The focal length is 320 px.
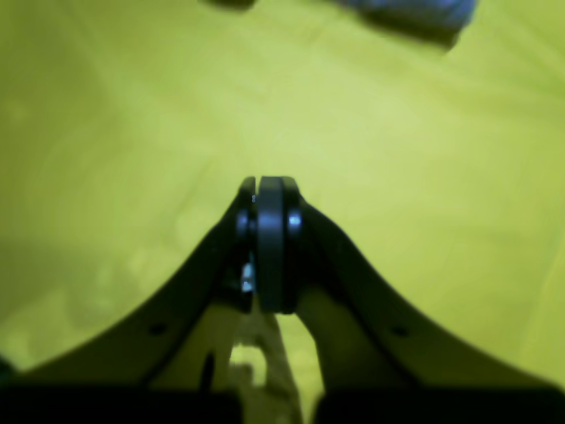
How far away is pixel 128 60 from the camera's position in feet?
0.72

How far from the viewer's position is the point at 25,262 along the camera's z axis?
0.18m

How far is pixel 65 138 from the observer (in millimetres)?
202

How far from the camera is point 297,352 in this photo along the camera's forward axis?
206 mm

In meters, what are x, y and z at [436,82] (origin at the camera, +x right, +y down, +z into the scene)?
(0.128, -0.108, 0.271)

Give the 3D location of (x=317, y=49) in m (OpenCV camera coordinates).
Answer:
(0.027, -0.125, 0.250)

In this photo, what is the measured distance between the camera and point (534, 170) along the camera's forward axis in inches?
10.84

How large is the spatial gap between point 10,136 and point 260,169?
15.8 cm

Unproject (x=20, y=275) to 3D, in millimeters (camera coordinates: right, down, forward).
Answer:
(-153, 37, 183)

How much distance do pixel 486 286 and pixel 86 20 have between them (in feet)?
1.13

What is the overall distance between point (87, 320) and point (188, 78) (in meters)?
0.17

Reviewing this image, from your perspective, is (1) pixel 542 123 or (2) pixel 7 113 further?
(1) pixel 542 123

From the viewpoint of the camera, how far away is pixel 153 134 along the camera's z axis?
0.704ft

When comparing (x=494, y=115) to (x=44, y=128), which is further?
(x=494, y=115)

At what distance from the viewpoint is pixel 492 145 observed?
0.890 ft

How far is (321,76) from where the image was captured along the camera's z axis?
247 millimetres

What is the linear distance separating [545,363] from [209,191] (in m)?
0.28

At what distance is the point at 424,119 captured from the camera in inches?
10.30

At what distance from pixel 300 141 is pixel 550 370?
25.1cm

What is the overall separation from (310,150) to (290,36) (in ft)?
0.30

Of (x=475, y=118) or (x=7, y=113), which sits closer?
(x=7, y=113)
